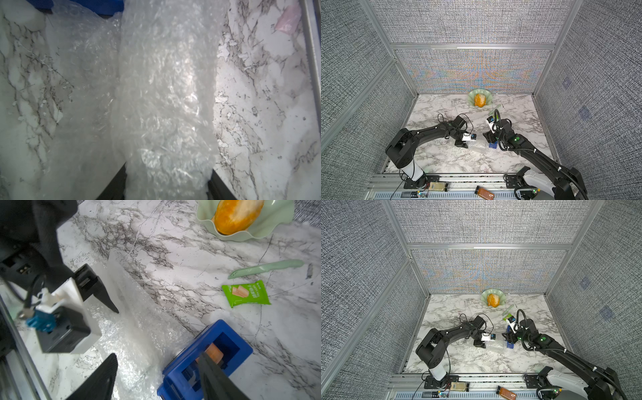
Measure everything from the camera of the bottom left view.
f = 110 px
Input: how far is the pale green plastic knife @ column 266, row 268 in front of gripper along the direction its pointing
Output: ~21.5 cm
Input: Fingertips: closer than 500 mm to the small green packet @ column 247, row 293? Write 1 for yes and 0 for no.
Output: 1
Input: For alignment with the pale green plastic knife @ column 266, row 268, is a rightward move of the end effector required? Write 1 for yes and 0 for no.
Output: 1
